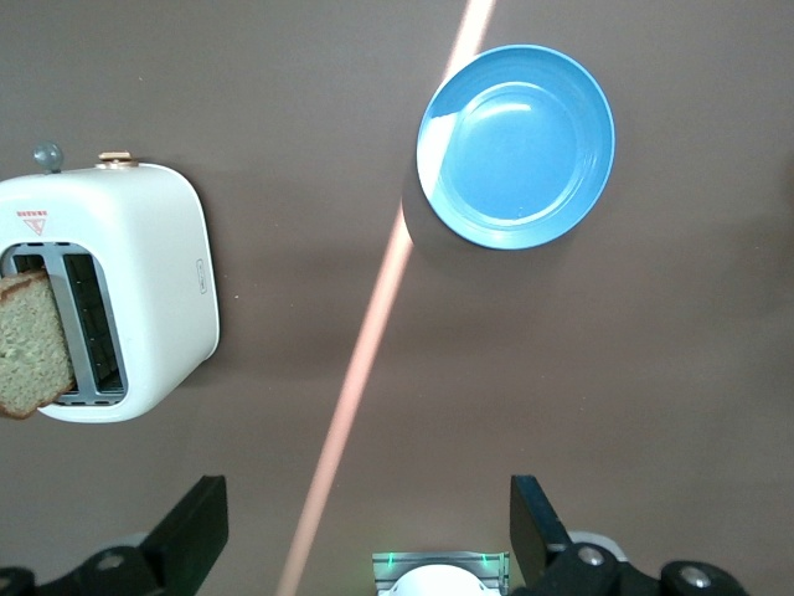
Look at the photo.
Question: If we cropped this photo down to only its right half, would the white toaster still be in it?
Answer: No

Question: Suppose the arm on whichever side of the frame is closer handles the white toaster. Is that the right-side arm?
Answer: No

